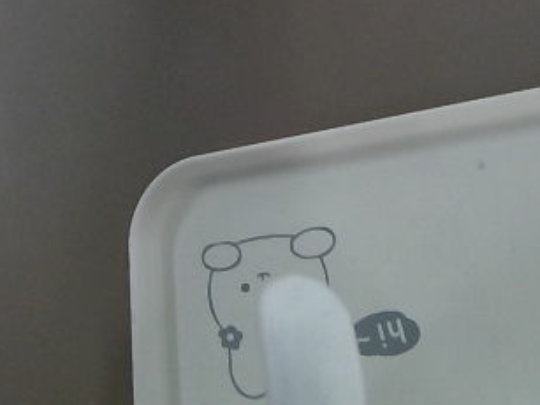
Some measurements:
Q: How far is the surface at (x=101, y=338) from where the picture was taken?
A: 366 millimeters
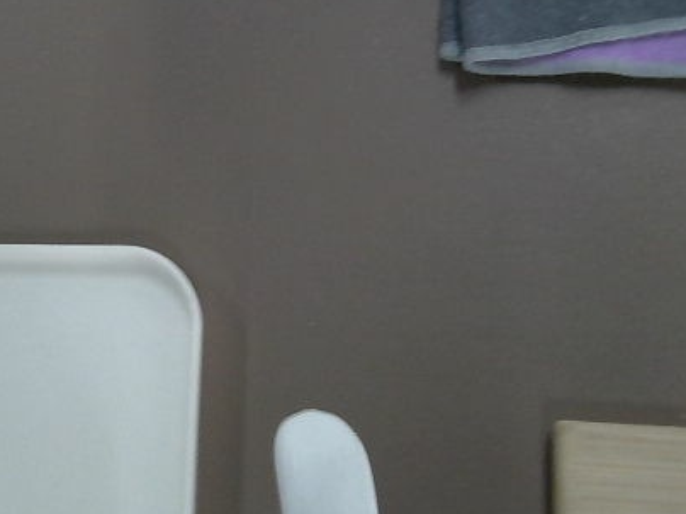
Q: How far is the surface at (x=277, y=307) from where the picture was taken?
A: 329 millimeters
